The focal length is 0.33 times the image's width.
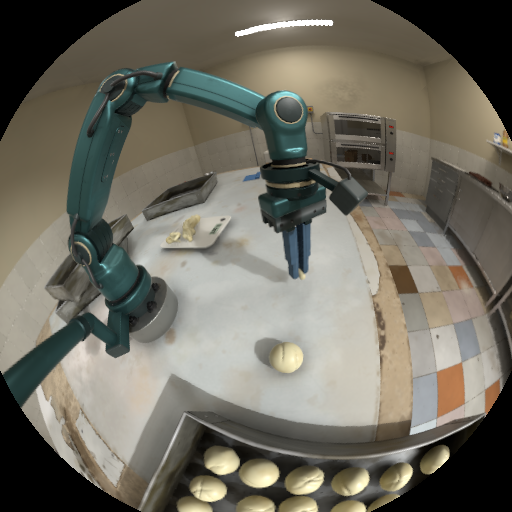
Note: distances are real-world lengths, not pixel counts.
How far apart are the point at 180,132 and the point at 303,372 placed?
3.507m

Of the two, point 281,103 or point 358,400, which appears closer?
point 281,103

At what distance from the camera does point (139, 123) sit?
1458 millimetres

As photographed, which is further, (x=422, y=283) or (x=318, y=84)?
(x=318, y=84)

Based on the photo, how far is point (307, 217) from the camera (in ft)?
0.661

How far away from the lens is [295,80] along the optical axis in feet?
5.115

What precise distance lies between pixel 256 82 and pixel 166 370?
132.50 inches

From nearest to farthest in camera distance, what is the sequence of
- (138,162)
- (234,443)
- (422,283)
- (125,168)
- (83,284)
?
1. (234,443)
2. (83,284)
3. (422,283)
4. (125,168)
5. (138,162)

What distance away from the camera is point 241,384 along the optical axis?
0.189 m

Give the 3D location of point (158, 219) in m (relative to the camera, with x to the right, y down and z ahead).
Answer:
(-0.517, -0.193, 0.779)

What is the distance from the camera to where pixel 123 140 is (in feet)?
0.463

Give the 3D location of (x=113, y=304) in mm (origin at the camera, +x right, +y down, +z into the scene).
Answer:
(-248, 84, 212)

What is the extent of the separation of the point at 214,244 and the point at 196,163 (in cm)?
320.5

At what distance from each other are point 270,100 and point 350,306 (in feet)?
0.999

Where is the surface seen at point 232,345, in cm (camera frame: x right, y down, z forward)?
(-3.7, 14.2, 24.0)

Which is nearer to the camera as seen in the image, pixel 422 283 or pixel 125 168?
pixel 422 283

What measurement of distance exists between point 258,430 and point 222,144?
3.447 metres

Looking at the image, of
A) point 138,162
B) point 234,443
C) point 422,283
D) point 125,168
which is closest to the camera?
point 234,443

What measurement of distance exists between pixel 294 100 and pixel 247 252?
0.337 meters

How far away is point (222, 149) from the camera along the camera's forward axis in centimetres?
269.7

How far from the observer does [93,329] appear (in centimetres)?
13.7

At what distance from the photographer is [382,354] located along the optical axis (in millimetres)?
170

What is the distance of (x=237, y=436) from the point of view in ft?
0.299
